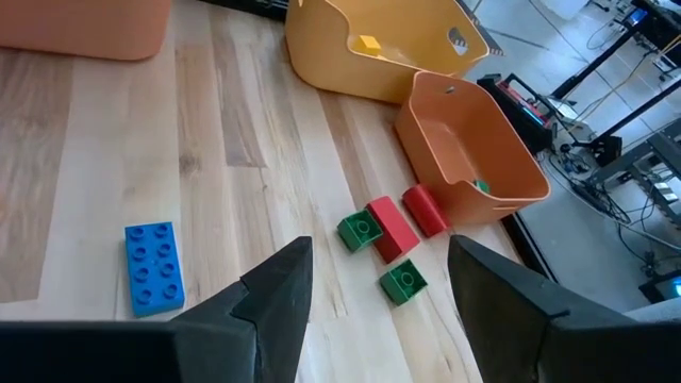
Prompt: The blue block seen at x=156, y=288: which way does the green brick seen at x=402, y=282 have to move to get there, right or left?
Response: left

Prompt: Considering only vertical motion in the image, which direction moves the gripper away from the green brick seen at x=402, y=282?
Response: up

